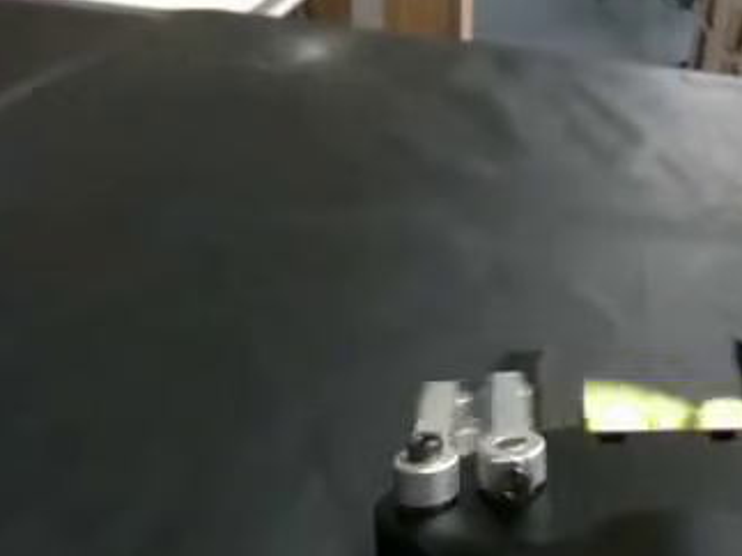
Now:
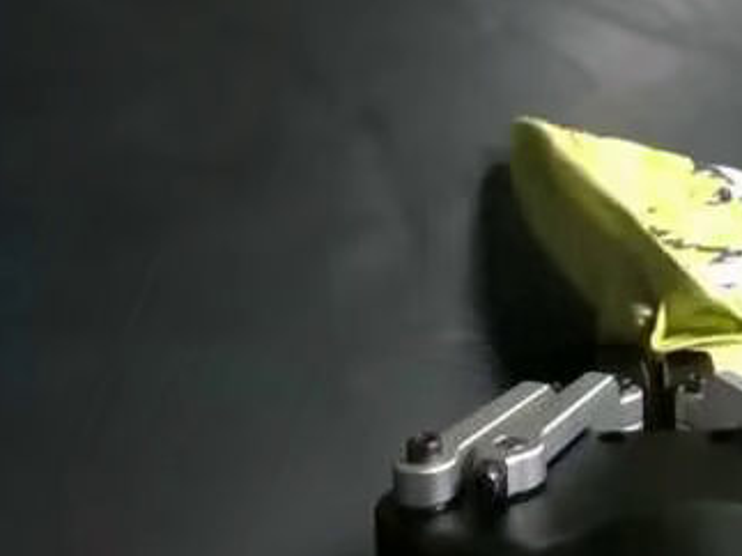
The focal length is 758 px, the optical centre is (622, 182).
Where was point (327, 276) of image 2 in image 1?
out of view
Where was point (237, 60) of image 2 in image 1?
[179, 400]
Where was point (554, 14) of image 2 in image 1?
[560, 236]
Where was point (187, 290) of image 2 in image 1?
out of view
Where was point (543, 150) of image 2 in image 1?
hidden
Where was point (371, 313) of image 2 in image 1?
out of view
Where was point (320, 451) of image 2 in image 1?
out of view
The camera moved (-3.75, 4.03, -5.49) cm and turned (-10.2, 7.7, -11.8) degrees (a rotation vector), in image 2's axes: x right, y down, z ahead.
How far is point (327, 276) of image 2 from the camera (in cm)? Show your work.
Match in image 1: out of view, so can't triangulate
Depth ≈ 23.1 cm
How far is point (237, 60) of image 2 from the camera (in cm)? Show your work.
Match in image 1: (179, 400)
Lens distortion: small
With the camera's turn undone = (179, 400) rotated by (10.2, -7.7, 11.8) degrees = (19, 163)
Shift in x = 19 − 237 = -218 px
Pixels from centre = 19 − 622 = -603 px
Depth = (focal length × move right − pixels from centre × move ahead) ÷ shift = (758 × (-3.75) − (-603) × (-5.49)) ÷ (-218) = (-2842.5 − 3310.47) ÷ (-218) = -6152.97 ÷ (-218) = 28.2 cm
